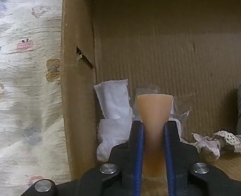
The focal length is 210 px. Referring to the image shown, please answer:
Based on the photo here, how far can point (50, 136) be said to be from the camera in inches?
8.58

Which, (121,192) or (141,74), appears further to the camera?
(141,74)

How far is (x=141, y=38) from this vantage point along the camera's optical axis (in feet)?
0.708

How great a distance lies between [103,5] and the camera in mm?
218

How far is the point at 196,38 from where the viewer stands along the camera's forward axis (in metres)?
0.214

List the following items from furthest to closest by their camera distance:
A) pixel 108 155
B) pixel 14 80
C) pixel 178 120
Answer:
pixel 14 80 > pixel 178 120 > pixel 108 155

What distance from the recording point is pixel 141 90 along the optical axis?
21.2cm

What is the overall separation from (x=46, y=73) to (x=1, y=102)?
0.065 m

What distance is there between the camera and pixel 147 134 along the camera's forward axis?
0.117 meters

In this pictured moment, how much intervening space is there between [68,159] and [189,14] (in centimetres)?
19.3

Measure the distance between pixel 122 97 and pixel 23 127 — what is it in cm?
12.2

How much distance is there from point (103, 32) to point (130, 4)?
4.4 cm

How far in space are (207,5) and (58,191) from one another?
0.235 m

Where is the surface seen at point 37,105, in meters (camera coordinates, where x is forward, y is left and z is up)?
(0.231, 0.095, -0.010)

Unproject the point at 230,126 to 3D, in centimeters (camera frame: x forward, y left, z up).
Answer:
(20.2, -11.5, -3.2)

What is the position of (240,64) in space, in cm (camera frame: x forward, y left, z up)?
(21.0, -13.5, 3.6)

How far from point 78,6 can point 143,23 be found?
9.1 cm

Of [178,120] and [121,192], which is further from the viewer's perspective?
[178,120]

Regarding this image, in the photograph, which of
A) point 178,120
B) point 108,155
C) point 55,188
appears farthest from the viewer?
point 178,120

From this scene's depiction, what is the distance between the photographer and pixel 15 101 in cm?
22.6

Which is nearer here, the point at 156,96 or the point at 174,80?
the point at 156,96

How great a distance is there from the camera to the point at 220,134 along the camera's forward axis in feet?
0.518

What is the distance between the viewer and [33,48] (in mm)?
245
